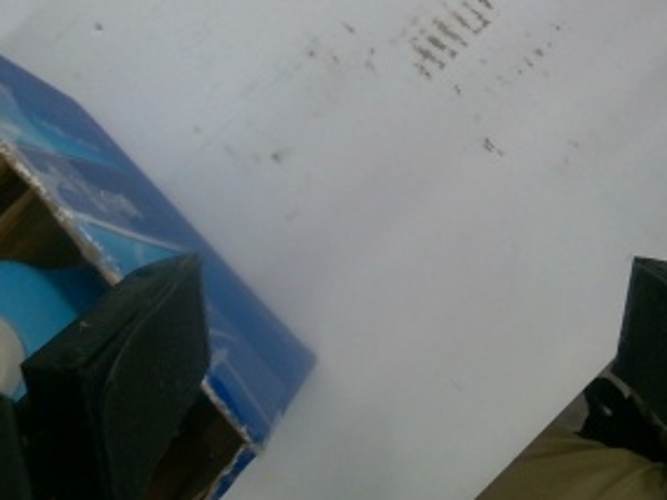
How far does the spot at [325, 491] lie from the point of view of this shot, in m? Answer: About 0.339 metres.
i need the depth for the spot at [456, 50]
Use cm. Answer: About 34.7 centimetres.
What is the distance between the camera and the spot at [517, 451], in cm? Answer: About 33.5 centimetres.
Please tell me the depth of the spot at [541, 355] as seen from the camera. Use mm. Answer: About 336 millimetres.
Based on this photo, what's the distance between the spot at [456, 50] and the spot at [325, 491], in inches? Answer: About 12.3 inches.
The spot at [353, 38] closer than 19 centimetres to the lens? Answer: No.
